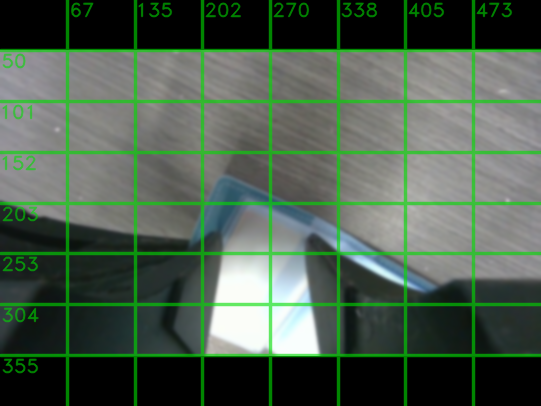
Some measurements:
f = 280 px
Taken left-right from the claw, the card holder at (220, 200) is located 2.2 cm left.
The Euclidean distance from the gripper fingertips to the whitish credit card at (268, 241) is 1.1 cm.
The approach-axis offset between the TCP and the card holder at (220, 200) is 1.7 cm.
